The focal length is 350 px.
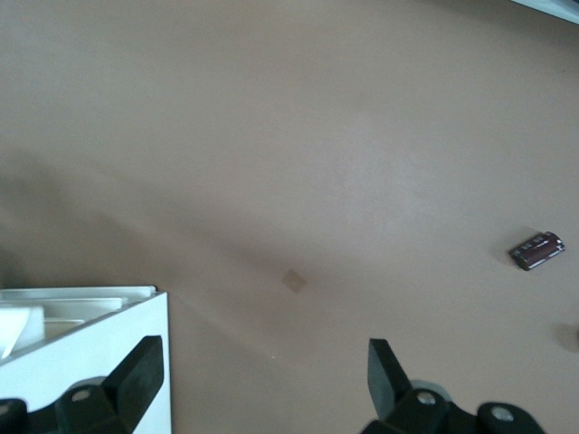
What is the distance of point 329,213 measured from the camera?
49.1cm

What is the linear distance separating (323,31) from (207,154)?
0.237 meters

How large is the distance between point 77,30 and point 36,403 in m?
0.517

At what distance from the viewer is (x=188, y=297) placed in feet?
1.704

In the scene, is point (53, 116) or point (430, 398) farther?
point (53, 116)

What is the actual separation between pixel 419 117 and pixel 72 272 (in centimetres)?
56.3

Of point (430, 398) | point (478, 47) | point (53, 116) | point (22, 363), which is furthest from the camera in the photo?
point (53, 116)

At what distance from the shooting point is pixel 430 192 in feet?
1.552

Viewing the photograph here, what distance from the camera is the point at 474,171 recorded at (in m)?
0.466

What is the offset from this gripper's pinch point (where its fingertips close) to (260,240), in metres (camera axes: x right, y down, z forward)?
(-0.035, -0.029, 0.340)

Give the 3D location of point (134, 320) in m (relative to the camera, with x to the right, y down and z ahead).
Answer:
(-0.194, 0.126, 0.429)

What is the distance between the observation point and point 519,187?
0.459 m

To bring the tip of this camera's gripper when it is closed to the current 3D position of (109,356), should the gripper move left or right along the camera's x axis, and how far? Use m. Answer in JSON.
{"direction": "left", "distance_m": 0.188}

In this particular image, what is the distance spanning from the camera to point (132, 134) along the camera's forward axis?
52.3cm

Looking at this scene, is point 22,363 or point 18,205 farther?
point 18,205

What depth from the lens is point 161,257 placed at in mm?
523

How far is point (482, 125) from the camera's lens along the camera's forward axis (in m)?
0.462

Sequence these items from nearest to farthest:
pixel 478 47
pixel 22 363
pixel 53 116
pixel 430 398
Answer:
pixel 430 398
pixel 22 363
pixel 478 47
pixel 53 116

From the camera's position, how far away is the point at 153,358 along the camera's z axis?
14.1 centimetres

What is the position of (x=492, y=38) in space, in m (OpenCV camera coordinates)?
(0.265, -0.238, 0.458)

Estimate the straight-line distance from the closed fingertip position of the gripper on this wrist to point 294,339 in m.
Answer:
0.357

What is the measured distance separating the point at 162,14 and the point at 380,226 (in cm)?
44.4

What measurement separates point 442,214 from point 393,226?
0.068m

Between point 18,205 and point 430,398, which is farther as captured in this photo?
point 18,205

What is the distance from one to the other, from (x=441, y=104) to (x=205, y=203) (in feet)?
1.168

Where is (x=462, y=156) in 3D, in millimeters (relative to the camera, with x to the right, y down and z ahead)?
(229, -83, 467)

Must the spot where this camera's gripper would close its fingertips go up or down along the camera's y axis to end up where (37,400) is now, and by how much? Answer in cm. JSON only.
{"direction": "down", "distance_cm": 8.9}
